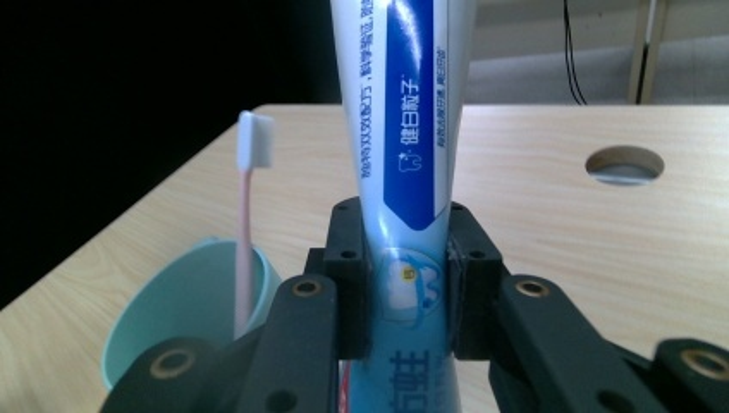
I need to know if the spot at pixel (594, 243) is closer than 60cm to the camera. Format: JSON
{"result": true}
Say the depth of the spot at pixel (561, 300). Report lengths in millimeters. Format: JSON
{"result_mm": 67}
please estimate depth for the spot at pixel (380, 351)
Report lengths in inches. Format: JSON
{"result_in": 3}
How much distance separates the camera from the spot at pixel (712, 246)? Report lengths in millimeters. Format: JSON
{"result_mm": 216}
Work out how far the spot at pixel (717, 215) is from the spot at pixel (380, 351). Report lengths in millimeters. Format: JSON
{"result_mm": 260}
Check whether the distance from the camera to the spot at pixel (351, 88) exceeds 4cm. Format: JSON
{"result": true}
